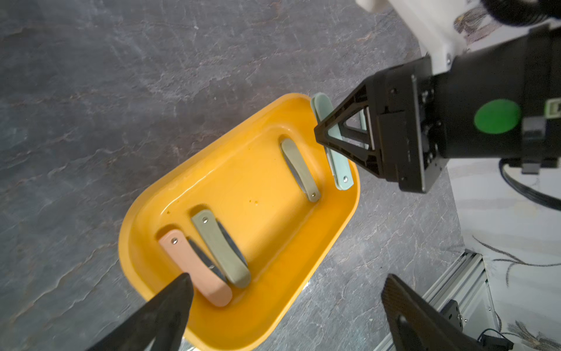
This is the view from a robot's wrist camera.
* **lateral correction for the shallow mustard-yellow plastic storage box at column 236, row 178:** Left
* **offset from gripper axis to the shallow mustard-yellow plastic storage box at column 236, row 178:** 2.4in to the left and 1.2in down
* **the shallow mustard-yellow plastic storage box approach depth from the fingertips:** 6.2in
